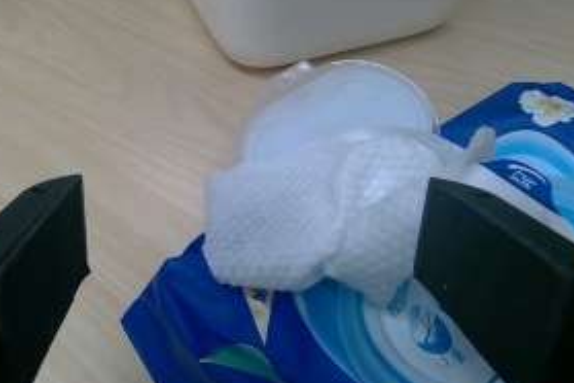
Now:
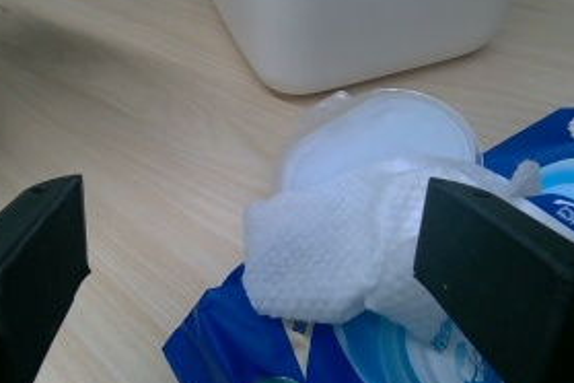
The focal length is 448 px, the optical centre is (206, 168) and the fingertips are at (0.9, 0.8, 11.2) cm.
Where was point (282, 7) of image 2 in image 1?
out of view
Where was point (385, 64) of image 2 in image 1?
[346, 39]
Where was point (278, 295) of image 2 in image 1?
[239, 263]
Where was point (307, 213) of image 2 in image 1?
[268, 182]
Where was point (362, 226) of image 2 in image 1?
[323, 194]
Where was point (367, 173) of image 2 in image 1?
[328, 144]
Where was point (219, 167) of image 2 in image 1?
[179, 139]
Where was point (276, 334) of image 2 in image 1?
[237, 302]
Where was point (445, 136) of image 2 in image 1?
[403, 107]
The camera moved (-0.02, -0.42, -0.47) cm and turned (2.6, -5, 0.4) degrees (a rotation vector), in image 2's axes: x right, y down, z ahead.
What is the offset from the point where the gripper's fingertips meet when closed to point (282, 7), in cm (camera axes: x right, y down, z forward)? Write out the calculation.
In image 1: out of view, so can't triangulate
Depth ≈ 24.0 cm
Right of the camera = (x - centre x) × depth / focal length = (282 - 206) × 24.0 / 448 = 4.1 cm
Down from the camera = (y - centre y) × depth / focal length = (7 - 168) × 24.0 / 448 = -8.6 cm
Offset = (right, down, depth) - fingertips = (4.1, -8.6, 24.0) - (0.9, 0.8, 11.2) = (3.2, -9.4, 12.8) cm
Between the fingers? no
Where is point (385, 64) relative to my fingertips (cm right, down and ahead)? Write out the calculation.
In image 1: (346, 39)
Lens distortion: small
Corrected for the turn = (346, 39) rotated by (-2.6, 5, -0.4) degrees = (387, 56)
Shift in y = 56 - 64 = -8 px, too small to triangulate
Depth ≈ 27.6 cm
Right of the camera = (x - centre x) × depth / focal length = (385 - 206) × 27.6 / 448 = 11.0 cm
Down from the camera = (y - centre y) × depth / focal length = (64 - 168) × 27.6 / 448 = -6.4 cm
Offset = (right, down, depth) - fingertips = (11.0, -6.4, 27.6) - (0.9, 0.8, 11.2) = (10.1, -7.2, 16.4) cm
Between the fingers? no
